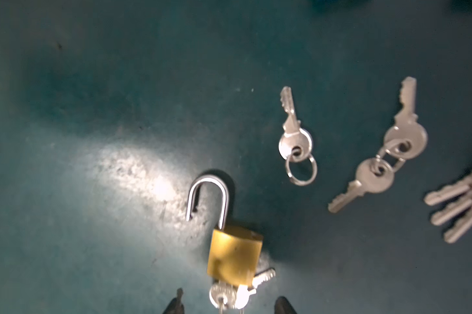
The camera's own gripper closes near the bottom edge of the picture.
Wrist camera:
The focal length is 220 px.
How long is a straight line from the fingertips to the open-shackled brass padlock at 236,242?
The fingertips are 27 millimeters from the open-shackled brass padlock at 236,242.
